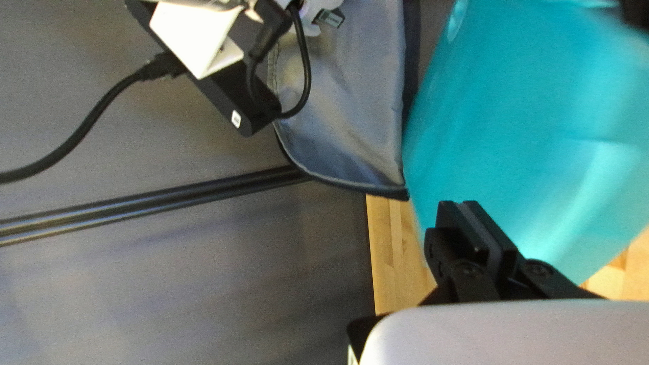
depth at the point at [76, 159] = 60.4 cm
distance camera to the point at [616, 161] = 20.7 cm
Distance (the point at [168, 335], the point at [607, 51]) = 78.9 cm
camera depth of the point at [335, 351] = 9.1 cm
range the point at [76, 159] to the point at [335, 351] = 67.3 cm
